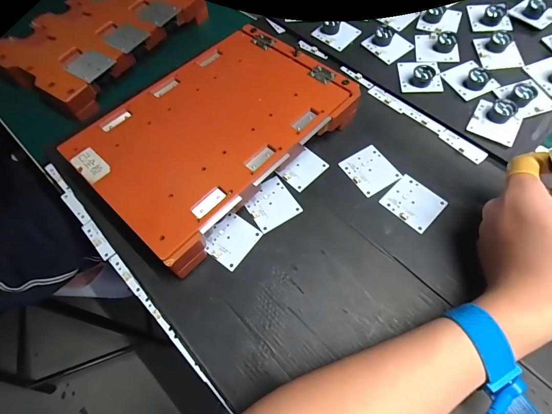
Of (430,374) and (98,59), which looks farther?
(98,59)

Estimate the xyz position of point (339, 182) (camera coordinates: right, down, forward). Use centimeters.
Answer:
(6.3, -2.5, 30.6)

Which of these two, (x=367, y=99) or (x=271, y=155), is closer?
(x=271, y=155)

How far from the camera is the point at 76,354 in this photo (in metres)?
0.94

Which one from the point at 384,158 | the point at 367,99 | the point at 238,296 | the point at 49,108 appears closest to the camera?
the point at 238,296

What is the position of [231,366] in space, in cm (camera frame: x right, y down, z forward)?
(-3.4, 12.2, 23.7)

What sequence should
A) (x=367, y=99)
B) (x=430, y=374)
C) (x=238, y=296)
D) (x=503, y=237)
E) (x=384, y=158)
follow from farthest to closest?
(x=367, y=99) > (x=384, y=158) > (x=238, y=296) > (x=503, y=237) > (x=430, y=374)

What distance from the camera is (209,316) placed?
0.25m

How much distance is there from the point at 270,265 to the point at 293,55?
223 mm

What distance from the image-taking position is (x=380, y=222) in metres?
0.28

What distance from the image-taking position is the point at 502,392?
0.18 meters

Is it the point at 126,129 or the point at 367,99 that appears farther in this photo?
the point at 367,99

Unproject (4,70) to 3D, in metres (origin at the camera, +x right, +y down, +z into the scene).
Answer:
(-0.332, -0.167, 0.379)

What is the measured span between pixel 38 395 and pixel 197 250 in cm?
89.1

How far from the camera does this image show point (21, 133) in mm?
361

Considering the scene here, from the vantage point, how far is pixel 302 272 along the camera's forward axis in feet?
0.87

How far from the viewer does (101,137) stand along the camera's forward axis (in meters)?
0.28

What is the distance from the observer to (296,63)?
325 mm

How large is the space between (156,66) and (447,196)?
1.290ft

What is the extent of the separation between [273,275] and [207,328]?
68 mm

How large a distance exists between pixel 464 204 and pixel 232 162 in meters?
0.22

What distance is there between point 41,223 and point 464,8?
2.034ft

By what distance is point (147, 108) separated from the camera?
299 millimetres
